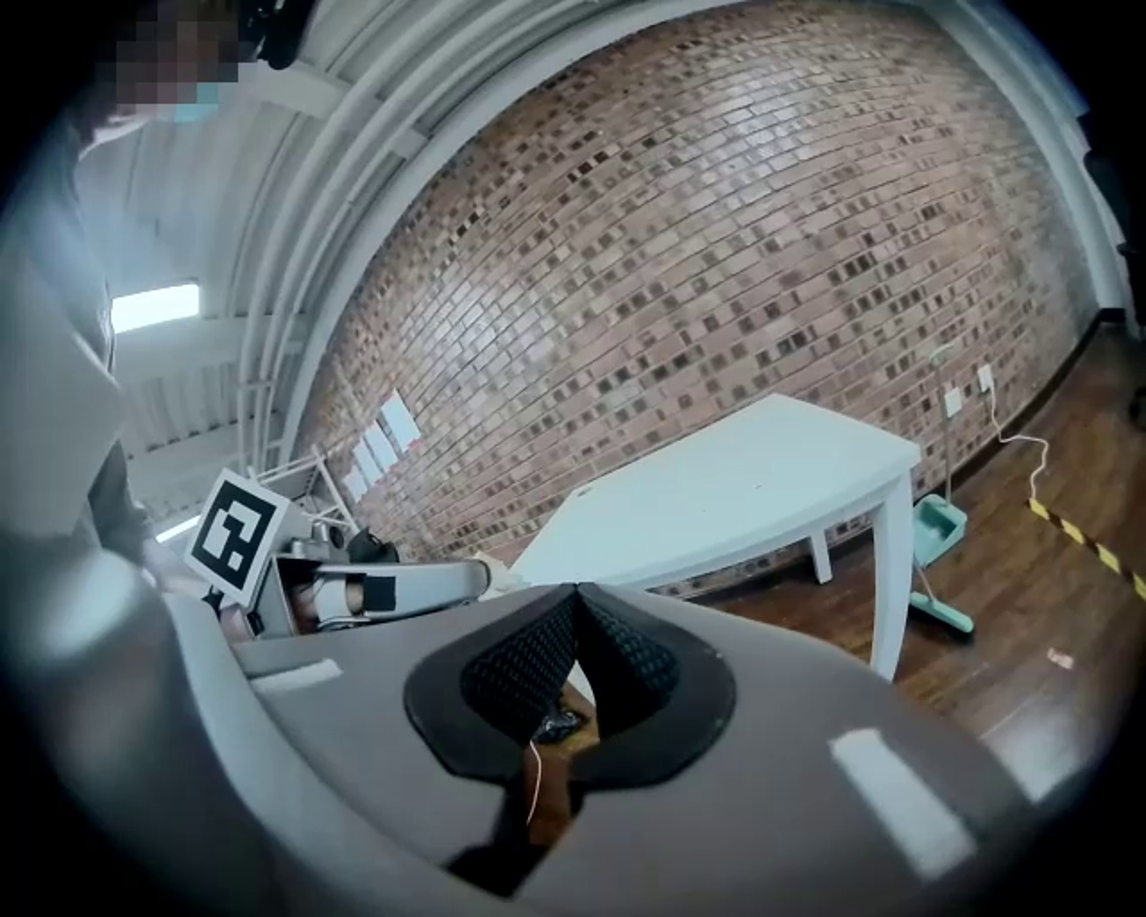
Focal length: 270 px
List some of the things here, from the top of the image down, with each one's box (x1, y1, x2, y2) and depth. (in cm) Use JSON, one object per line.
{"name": "white paper sheet", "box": [380, 390, 421, 451], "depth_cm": 131.1}
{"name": "white paper sheet", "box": [342, 467, 367, 501], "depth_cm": 169.9}

